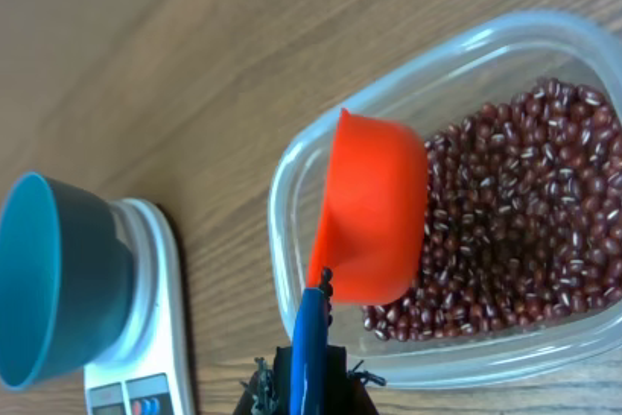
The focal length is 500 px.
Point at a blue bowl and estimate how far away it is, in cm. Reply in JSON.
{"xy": [61, 263], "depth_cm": 33.1}
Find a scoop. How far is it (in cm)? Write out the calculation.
Pixel: (376, 190)
Edges: (356, 302), (390, 122)
Size in pixels = sqrt((390 - 356)^2 + (302 - 122)^2) = 183 px
Physical size ≈ 5.6 cm
Distance = focal length * physical size / size in pixels = 500 * 5.6 / 183 = 15.3 cm
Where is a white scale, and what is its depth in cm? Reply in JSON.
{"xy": [136, 379], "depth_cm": 40.7}
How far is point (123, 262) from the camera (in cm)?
37.9
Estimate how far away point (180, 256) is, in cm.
42.3
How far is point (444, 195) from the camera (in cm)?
22.1
